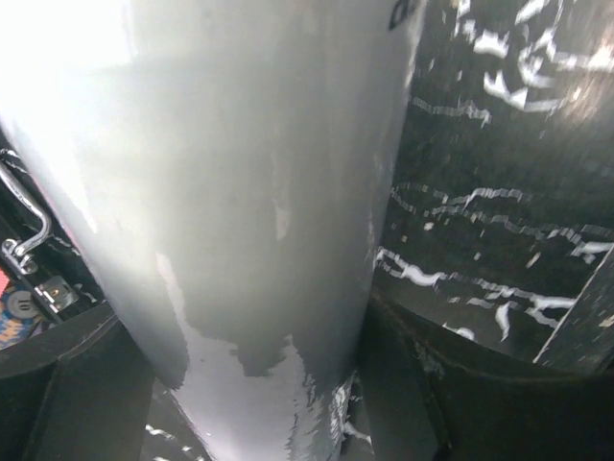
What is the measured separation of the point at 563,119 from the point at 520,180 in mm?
32

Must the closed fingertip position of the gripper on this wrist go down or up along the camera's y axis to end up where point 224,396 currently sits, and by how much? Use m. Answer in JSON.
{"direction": "down", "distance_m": 0.021}

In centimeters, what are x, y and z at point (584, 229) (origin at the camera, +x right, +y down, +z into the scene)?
(13.5, -0.1, 21.7)

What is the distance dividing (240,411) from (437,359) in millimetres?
52

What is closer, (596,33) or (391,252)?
(596,33)

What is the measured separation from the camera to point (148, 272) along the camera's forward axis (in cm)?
7.1

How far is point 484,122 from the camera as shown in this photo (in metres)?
0.21

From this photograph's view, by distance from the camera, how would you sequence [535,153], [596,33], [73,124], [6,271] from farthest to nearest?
[6,271]
[535,153]
[596,33]
[73,124]

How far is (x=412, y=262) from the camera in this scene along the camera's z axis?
25.0 cm

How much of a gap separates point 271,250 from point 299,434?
0.246 ft

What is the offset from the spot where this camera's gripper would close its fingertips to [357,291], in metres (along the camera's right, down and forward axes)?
(0.029, -0.006, -0.055)

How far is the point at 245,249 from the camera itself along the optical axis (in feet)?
0.22

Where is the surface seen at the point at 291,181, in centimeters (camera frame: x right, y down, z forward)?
(-0.2, -0.7, 6.2)

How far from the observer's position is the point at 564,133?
205mm

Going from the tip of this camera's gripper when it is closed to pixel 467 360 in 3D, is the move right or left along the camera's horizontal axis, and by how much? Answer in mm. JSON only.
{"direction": "right", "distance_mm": 47}

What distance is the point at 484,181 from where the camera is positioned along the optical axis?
223mm

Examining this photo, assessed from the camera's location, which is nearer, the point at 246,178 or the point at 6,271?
the point at 246,178

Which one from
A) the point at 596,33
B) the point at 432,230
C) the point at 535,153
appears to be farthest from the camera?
the point at 432,230

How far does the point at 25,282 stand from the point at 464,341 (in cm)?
34.9

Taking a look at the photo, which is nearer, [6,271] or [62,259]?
[6,271]

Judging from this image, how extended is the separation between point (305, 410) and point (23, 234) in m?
0.34

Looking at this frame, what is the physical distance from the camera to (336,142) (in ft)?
0.20

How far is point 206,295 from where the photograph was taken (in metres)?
0.07

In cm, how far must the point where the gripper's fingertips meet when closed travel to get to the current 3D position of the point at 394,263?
12.6

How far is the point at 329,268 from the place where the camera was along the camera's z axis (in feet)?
0.26

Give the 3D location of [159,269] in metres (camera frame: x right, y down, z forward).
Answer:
(-0.025, 0.007, 0.070)
